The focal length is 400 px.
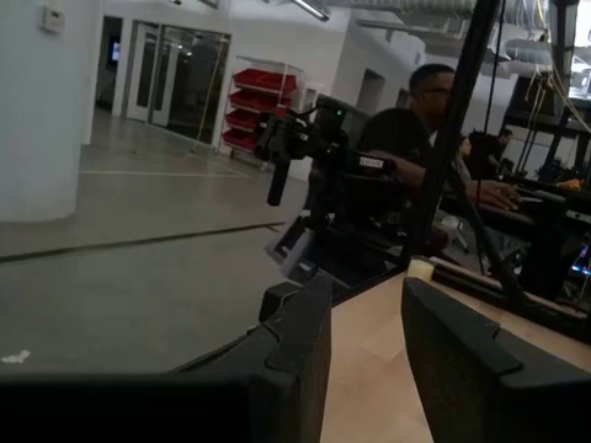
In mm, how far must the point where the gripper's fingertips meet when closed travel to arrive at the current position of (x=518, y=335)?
626

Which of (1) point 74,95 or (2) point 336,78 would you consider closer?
(1) point 74,95

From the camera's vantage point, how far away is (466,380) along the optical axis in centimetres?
6.5

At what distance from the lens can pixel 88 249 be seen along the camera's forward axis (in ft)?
7.146

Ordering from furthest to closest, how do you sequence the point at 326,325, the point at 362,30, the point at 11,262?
the point at 362,30
the point at 11,262
the point at 326,325

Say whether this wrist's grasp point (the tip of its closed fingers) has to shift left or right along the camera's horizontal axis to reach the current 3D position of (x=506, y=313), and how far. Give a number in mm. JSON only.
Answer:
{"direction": "right", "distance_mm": 364}

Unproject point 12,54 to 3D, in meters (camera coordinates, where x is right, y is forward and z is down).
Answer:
(-1.295, 1.941, -0.767)

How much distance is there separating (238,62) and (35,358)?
4815 mm

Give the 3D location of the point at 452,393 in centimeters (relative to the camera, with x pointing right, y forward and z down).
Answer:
(2.9, 7.1, 3.1)

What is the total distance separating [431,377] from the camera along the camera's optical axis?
3.19 inches

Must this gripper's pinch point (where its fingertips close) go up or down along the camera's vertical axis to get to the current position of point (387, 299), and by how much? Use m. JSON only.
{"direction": "down", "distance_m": 0.105}

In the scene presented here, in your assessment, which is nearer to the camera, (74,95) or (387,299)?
(387,299)

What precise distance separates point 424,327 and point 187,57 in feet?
19.617

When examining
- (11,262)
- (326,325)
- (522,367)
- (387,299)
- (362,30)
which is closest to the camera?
(522,367)

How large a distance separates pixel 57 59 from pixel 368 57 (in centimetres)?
410.2

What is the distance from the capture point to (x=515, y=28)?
408.5 centimetres

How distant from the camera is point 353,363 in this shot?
441 mm

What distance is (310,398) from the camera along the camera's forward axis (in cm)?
7.2

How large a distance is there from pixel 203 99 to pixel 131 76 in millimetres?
969

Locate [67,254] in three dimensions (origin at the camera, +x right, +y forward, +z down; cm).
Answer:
(-113.1, 207.7, 16.3)

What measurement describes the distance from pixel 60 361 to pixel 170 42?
5014 mm

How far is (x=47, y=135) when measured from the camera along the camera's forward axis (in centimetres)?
212.7

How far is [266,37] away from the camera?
5.345 m

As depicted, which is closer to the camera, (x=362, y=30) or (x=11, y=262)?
(x=11, y=262)

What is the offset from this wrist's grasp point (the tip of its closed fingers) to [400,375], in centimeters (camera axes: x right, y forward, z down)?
(9.9, 33.2, 15.4)

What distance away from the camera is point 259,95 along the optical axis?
197.60 inches

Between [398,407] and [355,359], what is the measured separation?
76 millimetres
